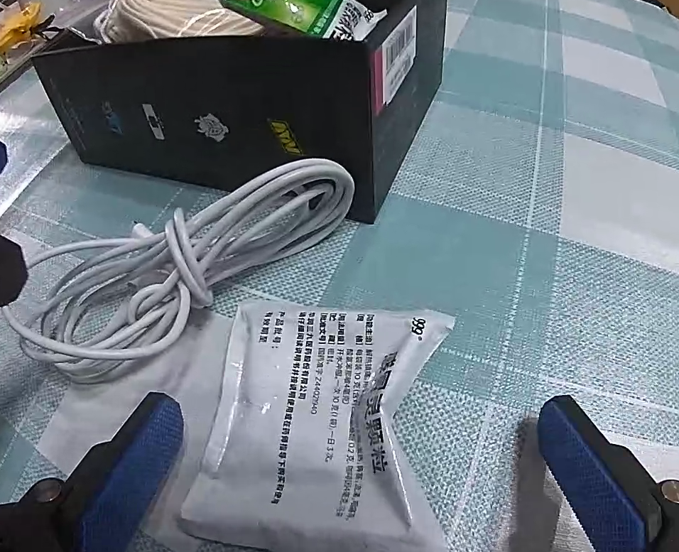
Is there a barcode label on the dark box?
Yes, there is a barcode label on the side of the box.

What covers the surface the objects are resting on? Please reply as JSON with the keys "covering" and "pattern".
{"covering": "tablecloth", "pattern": "checked"}

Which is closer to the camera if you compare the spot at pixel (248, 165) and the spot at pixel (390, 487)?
the spot at pixel (390, 487)

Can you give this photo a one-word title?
Tabletop

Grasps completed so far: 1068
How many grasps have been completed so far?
1068 grasps

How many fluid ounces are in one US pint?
16 fluid ounces

